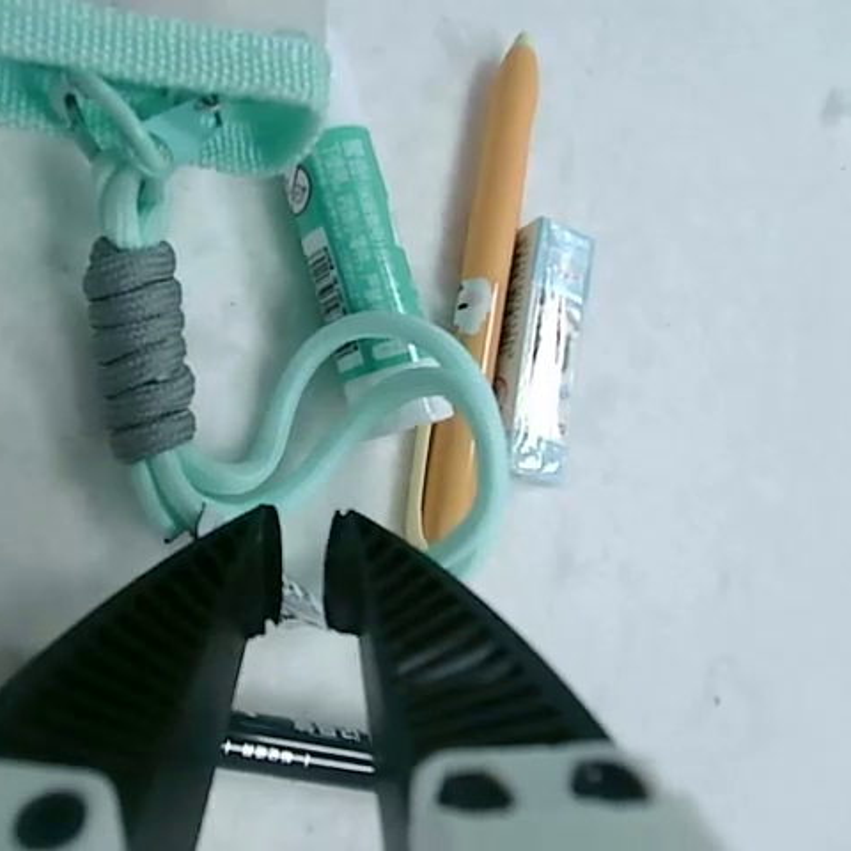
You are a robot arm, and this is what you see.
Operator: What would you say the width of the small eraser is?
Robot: 1.6 centimetres
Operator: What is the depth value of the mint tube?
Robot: 14.9 centimetres
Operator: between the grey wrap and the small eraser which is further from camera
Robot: the small eraser
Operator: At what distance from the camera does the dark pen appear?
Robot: 13.8 centimetres
